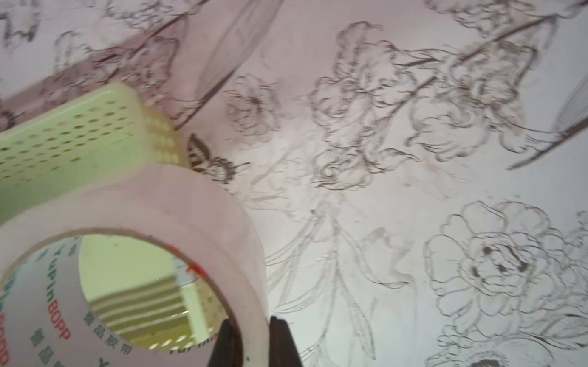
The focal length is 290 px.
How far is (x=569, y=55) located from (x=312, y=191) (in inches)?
8.97

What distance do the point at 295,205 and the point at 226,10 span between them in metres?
0.19

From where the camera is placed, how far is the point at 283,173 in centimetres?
27.2

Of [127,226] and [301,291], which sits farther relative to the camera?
[301,291]

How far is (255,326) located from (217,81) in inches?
9.46

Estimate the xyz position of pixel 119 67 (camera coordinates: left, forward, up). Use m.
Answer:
(0.184, 0.277, 0.114)

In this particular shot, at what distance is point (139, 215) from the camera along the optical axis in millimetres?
75

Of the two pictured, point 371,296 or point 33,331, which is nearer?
point 33,331

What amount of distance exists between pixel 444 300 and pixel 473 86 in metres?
0.17

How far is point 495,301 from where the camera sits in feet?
0.88

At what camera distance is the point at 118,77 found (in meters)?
0.28

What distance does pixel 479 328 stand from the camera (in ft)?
0.88

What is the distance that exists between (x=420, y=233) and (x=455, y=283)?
1.89 inches

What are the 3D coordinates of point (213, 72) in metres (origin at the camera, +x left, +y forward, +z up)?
(0.080, 0.272, 0.102)

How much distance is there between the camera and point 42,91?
28.2 centimetres

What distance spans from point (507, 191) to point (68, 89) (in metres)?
0.43

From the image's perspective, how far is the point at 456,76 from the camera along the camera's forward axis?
26.3 centimetres

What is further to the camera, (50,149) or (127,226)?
(50,149)

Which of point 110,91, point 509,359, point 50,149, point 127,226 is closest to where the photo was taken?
point 127,226

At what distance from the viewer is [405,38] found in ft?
0.86

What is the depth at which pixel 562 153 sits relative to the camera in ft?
0.86

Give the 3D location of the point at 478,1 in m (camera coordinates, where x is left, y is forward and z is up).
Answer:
(-0.153, 0.260, 0.143)

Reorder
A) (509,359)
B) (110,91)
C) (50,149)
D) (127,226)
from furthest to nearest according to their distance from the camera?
(509,359), (50,149), (110,91), (127,226)
